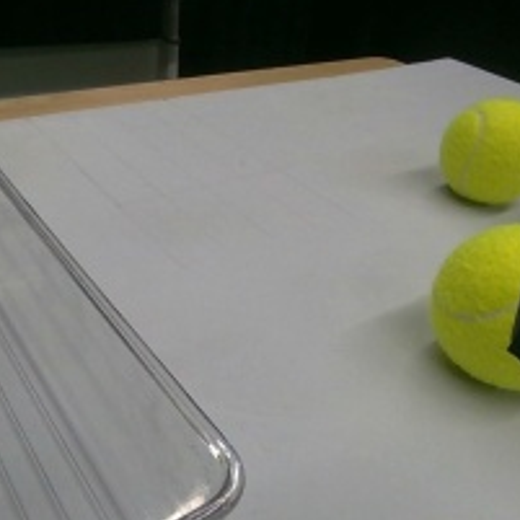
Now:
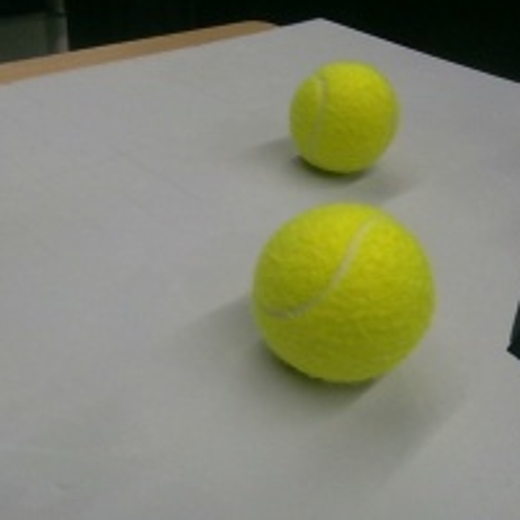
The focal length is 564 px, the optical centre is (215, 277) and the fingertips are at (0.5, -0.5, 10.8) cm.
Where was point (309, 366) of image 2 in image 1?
[486, 371]
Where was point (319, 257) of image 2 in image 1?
[514, 268]
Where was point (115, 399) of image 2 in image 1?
[299, 381]
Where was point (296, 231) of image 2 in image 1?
[488, 244]
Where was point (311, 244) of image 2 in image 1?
[506, 256]
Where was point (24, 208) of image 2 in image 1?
[197, 209]
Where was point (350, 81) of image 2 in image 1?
[510, 116]
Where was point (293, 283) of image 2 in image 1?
[486, 290]
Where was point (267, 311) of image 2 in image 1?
[452, 315]
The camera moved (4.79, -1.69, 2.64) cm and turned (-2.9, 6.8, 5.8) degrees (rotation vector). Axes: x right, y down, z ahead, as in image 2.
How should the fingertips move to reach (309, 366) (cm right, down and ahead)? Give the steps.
Same point in image 1: (486, 371)
Lens distortion: small
Without the rotation = (486, 371) rotated by (2.9, -6.8, -5.8) degrees = (413, 315)
Disparity in x = 413 - 309 = 104 px
Pixels from centre = 413 - 215 = 198 px
Depth = (focal length × move right - pixels from centre × move ahead) / disparity = (564 × 4.79 - 198 × 2.64) / 104 = (2701.56 - 522.72) / 104 = 2178.84 / 104 = 21.0 cm
Right of the camera = (x - centre x) × depth / focal length = (309 - 215) × 21.0 / 564 = 3.5 cm
Down from the camera = (y - centre y) × depth / focal length = (366 - 277) × 21.0 / 564 = 3.3 cm
Offset = (right, down, depth) - fingertips = (3.5, 3.3, 21.0) - (0.5, -0.5, 10.8) = (3.0, 3.8, 10.2) cm
Would the fingertips close on that exact spot? no
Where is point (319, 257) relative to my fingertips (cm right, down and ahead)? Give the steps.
Same point in image 1: (514, 268)
Lens distortion: small
Without the rotation = (514, 268) rotated by (2.9, -6.8, -5.8) degrees = (430, 215)
Disparity in x = 430 - 319 = 111 px
Pixels from centre = 430 - 215 = 215 px
Depth = (focal length × move right - pixels from centre × move ahead) / disparity = (564 × 4.79 - 215 × 2.64) / 111 = (2701.56 - 567.6) / 111 = 2133.96 / 111 = 19.2 cm
Right of the camera = (x - centre x) × depth / focal length = (319 - 215) × 19.2 / 564 = 3.5 cm
Down from the camera = (y - centre y) × depth / focal length = (257 - 277) × 19.2 / 564 = -0.7 cm
Offset = (right, down, depth) - fingertips = (3.5, -0.7, 19.2) - (0.5, -0.5, 10.8) = (3.0, -0.2, 8.4) cm
Would the fingertips close on that exact spot? no
